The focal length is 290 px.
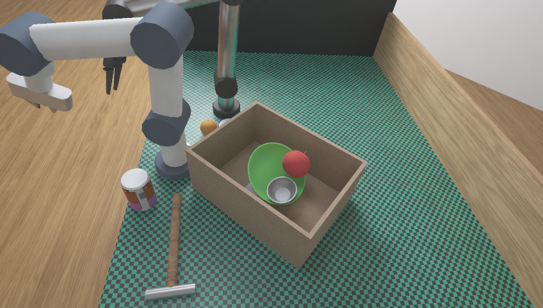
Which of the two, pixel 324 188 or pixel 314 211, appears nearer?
pixel 314 211

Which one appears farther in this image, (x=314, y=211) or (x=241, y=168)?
(x=241, y=168)

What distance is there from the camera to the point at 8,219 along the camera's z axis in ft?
4.97

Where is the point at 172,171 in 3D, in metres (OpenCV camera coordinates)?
(-0.304, 0.054, 0.899)

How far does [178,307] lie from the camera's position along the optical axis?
0.68m

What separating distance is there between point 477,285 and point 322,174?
501 millimetres

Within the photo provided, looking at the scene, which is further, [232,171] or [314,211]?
[232,171]

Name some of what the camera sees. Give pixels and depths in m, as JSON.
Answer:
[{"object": "can", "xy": [138, 189], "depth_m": 0.764}, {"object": "bowl", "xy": [282, 190], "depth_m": 0.818}, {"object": "hammer", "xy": [172, 262], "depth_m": 0.720}]

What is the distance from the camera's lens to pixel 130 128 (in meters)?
2.04

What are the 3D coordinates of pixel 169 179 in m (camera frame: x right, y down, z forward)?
(-0.319, 0.079, 0.913)

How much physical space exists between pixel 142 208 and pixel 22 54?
0.45 m

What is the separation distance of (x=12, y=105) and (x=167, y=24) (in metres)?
2.25

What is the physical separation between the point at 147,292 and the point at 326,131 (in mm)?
795

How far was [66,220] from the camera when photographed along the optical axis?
1539 mm

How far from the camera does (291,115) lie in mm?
1187

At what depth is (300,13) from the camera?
1.39m

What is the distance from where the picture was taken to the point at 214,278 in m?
0.73

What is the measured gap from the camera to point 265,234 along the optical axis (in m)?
0.76
